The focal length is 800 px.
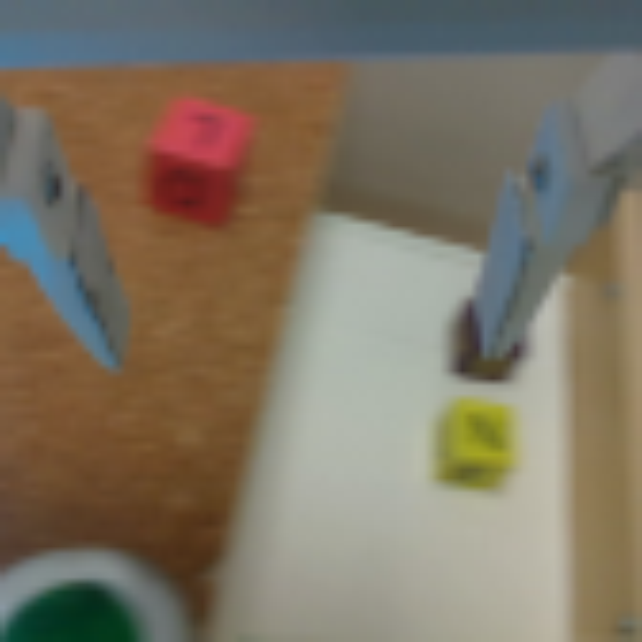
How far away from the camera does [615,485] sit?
1.317ft

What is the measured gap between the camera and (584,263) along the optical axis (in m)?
0.51

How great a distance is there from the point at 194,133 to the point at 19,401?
12.9 centimetres

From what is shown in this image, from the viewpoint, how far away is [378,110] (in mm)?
554

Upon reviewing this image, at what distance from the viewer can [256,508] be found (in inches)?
16.07

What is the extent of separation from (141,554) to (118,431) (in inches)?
1.82

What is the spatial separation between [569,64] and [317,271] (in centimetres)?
19.9

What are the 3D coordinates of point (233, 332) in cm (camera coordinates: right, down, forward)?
(-3.9, 0.4, 32.7)

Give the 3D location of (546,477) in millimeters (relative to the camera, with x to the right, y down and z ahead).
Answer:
(122, 87, 451)

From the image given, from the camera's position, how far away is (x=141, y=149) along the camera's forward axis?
1.228ft

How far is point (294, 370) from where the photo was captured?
0.46 meters

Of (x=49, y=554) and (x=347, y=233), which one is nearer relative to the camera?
(x=49, y=554)

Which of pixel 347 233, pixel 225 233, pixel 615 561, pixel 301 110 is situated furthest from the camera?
pixel 347 233

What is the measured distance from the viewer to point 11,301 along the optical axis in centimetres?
31.3

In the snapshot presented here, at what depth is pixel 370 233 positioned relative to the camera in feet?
1.72

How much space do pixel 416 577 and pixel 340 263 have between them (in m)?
0.20

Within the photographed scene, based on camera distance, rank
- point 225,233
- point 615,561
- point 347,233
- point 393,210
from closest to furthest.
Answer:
point 225,233
point 615,561
point 347,233
point 393,210

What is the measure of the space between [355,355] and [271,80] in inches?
6.32

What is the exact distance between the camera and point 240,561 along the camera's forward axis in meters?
0.39

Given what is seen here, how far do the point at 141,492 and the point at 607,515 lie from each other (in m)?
0.24

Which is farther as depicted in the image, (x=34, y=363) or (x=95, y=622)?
(x=34, y=363)

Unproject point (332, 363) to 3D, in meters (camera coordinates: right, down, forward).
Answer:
(0.002, 0.024, 0.464)
